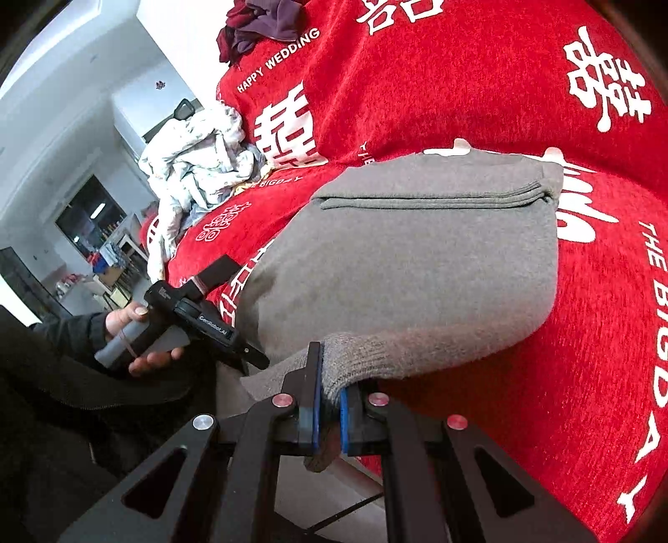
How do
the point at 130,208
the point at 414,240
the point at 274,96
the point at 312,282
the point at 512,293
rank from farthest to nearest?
the point at 130,208, the point at 274,96, the point at 312,282, the point at 414,240, the point at 512,293

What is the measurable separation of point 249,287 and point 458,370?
321mm

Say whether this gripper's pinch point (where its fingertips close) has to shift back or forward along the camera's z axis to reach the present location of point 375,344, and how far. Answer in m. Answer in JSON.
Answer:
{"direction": "back", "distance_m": 0.023}

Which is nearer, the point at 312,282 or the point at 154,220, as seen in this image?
the point at 312,282

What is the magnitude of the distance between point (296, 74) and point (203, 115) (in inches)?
21.15

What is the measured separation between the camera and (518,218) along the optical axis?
8.56 inches

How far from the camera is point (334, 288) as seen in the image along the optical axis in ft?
0.949

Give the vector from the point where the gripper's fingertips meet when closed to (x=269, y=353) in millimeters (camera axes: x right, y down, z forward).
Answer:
(-71, 46, 175)

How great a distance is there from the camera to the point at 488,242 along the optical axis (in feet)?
0.722

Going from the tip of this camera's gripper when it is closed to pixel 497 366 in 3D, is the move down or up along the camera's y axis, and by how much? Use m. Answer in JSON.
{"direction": "down", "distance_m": 0.028}

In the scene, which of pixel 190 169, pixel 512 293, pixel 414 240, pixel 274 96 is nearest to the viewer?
pixel 512 293

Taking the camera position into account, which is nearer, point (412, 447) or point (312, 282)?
point (412, 447)

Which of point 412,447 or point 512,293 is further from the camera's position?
point 512,293

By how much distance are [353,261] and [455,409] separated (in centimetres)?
19.5

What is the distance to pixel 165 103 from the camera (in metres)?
1.959

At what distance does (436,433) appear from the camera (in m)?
0.066

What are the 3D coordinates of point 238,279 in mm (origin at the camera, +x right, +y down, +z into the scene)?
(-162, -11, 453)

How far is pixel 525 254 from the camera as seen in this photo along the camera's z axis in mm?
187

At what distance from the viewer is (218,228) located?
690 millimetres

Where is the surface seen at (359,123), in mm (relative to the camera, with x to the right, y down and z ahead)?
(79, -397, 544)

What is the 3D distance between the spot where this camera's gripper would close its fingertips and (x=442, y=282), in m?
0.144

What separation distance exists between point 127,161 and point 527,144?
5613 mm

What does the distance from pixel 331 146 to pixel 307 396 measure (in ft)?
2.376

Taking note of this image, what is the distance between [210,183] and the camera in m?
0.837

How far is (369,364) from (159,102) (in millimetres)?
3415

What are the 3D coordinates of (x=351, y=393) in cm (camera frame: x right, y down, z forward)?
(0.9, 3.8, 8.6)

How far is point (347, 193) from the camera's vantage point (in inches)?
15.98
